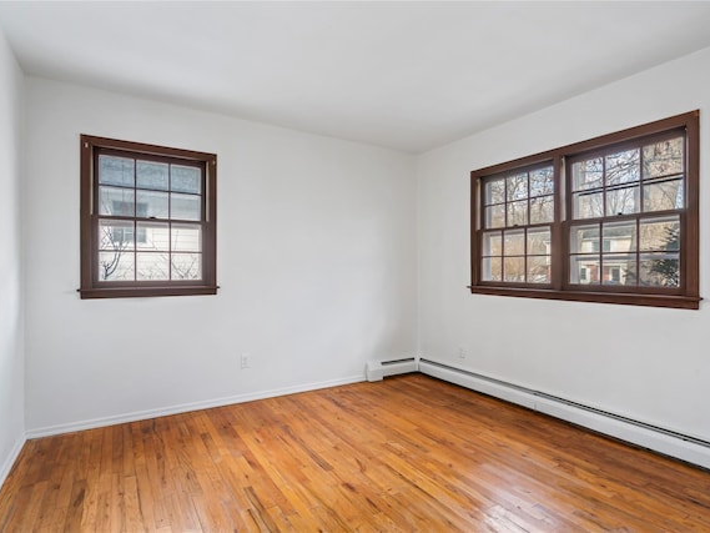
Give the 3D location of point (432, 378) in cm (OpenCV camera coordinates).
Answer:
(90, 130, 490)

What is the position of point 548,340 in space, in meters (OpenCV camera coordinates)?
(1.71, 0.65, 3.69)

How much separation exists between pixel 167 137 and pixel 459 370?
12.0 feet

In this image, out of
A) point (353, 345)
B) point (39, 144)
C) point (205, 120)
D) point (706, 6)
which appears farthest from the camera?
point (353, 345)

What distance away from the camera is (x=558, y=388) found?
11.8ft

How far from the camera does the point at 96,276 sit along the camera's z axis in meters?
3.52

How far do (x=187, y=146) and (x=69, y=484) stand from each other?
2.68 metres

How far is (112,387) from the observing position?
3518mm

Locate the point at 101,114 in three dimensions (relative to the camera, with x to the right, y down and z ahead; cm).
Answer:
(-202, -122, 349)

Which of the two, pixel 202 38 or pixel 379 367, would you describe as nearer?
pixel 202 38

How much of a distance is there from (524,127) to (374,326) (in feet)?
8.56

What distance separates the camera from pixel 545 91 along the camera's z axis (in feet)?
11.0

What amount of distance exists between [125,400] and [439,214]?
3615 mm

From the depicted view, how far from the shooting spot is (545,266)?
384 cm

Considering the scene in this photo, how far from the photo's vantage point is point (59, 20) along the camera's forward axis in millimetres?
2533

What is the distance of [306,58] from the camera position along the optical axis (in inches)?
114

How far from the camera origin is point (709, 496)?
7.53ft

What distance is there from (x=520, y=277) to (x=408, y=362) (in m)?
1.75

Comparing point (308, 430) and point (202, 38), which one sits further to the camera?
point (308, 430)

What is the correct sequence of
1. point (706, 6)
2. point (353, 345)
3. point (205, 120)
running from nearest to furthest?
point (706, 6), point (205, 120), point (353, 345)

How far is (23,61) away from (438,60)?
2.86 meters

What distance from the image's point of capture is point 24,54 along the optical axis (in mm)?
2912
